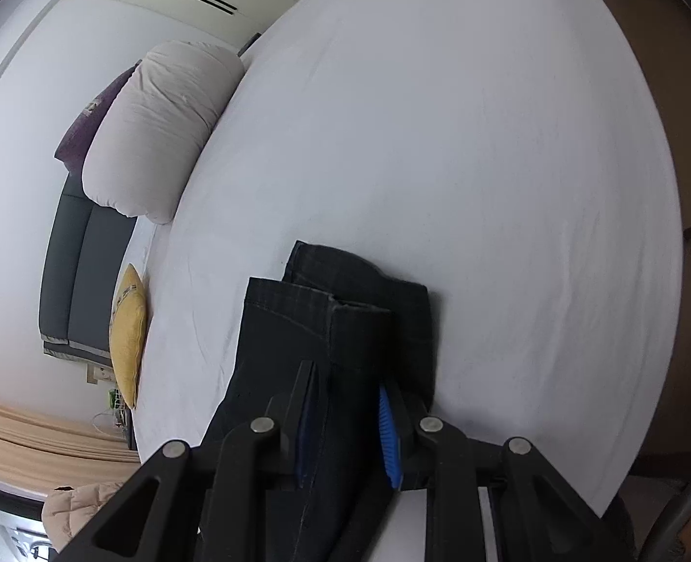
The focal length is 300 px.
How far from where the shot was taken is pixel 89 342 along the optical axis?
4.953ft

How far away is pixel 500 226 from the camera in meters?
0.147

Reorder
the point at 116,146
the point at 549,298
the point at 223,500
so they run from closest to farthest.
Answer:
the point at 223,500, the point at 549,298, the point at 116,146

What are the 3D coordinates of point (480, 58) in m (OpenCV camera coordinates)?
(0.109, -0.182, 0.178)

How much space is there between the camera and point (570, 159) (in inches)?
4.84

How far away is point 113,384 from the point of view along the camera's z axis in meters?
1.687

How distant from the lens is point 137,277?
104.7 centimetres

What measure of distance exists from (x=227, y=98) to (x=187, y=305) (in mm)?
768

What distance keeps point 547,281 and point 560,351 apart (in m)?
0.034

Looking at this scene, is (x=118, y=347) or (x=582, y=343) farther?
(x=118, y=347)

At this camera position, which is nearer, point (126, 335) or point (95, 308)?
point (126, 335)

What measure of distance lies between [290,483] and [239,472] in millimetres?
15

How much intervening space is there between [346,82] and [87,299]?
213.8cm

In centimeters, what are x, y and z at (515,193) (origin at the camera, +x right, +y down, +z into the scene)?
(9.4, -4.9, 14.4)

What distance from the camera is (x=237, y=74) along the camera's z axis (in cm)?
84.5

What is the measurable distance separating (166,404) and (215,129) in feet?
2.758

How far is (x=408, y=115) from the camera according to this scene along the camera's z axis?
22.0 centimetres

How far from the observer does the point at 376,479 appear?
11.9 centimetres

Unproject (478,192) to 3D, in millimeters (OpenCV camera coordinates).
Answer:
(79, -53, 162)

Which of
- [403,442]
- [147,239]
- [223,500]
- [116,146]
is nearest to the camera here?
[223,500]

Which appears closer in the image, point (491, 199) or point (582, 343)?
point (582, 343)

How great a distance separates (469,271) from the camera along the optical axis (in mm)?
155

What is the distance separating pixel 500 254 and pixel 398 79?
0.206 meters
